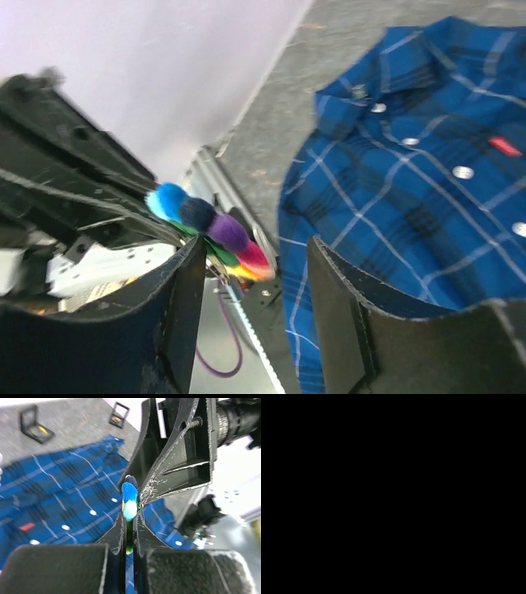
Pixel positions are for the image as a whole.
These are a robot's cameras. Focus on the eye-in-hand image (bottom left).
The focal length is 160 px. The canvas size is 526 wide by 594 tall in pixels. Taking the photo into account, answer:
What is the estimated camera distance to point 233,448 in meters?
0.666

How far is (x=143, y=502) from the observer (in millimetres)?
156

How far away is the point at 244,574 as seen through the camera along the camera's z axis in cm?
3.1

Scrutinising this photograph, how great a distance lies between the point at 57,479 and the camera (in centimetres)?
46.3

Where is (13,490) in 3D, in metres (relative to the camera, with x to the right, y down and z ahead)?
(-0.293, -0.015, 0.386)

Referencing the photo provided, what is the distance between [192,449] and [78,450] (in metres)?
0.465

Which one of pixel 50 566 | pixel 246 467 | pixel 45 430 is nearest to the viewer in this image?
pixel 50 566

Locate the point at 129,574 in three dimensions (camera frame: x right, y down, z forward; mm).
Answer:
(-2, 39, 80)

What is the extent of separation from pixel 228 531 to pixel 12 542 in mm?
771

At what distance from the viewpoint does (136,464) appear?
0.653ft

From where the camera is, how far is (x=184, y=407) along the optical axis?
5.76 inches

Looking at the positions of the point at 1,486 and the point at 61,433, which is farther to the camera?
the point at 61,433

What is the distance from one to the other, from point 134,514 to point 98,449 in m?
0.501

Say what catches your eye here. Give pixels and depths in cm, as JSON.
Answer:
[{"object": "brooch", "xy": [129, 500], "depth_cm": 13.3}]

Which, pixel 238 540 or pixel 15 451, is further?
pixel 238 540

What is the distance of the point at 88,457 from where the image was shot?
1.748 feet

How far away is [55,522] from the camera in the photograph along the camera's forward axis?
403 millimetres

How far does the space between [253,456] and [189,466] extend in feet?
2.168
